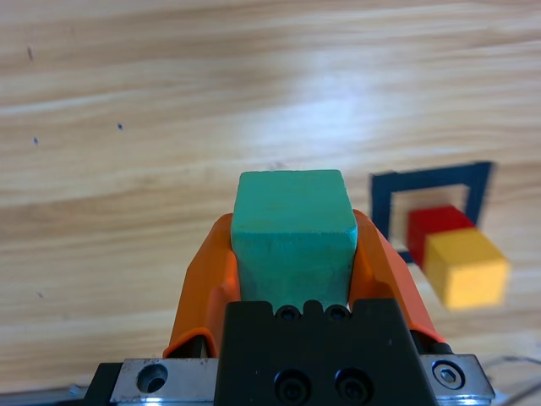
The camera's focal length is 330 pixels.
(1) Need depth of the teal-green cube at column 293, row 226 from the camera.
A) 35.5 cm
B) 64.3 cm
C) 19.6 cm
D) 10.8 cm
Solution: D
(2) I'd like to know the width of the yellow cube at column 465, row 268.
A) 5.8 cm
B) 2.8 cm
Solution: A
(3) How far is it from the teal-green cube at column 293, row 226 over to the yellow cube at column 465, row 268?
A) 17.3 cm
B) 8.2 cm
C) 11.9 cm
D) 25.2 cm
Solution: A
